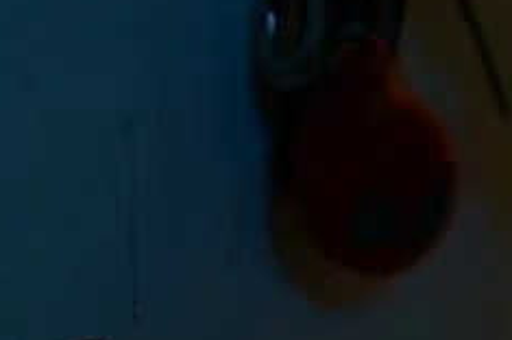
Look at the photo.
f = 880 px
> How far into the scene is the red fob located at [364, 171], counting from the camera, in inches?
7.5 in
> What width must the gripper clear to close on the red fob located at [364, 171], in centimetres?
3.8 cm
